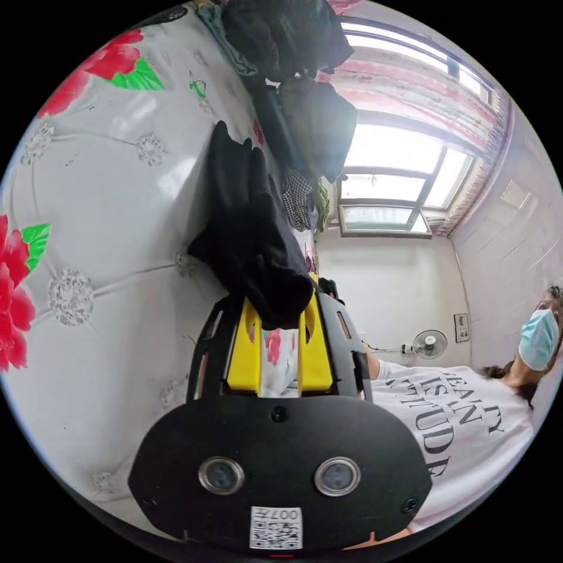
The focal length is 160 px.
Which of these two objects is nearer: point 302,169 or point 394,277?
point 302,169

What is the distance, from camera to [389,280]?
2.210 metres

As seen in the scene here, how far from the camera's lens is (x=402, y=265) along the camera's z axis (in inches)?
86.66

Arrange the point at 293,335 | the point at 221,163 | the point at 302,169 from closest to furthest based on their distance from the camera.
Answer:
1. the point at 221,163
2. the point at 302,169
3. the point at 293,335

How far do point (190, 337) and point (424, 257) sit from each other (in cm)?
319.4

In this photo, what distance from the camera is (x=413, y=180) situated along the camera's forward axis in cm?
166.3

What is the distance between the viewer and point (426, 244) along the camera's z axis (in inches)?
84.48

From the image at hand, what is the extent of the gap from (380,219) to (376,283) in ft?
3.536

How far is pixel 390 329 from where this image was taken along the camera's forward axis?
6.650 feet

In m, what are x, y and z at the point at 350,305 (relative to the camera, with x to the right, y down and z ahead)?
(0.991, 0.284, 2.277)

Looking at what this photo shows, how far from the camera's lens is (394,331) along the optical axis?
78.81 inches

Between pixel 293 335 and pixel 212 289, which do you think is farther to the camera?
pixel 293 335

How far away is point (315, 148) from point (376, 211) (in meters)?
2.471

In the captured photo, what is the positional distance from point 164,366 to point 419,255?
3.173 metres

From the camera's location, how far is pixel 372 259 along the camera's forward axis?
2.357 m

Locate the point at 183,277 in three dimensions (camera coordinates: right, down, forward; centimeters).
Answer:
(-10.6, -0.9, 15.9)

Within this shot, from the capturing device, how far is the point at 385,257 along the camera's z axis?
2.298 metres

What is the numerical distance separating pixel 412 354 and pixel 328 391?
9.011 ft

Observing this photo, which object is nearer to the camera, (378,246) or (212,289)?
(212,289)

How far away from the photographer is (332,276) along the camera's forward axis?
2455 mm

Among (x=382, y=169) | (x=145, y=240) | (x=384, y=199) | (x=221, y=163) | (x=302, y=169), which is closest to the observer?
(x=145, y=240)

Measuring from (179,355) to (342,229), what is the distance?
2429 mm

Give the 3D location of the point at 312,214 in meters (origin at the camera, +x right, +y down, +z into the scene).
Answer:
(0.127, -0.298, 0.643)
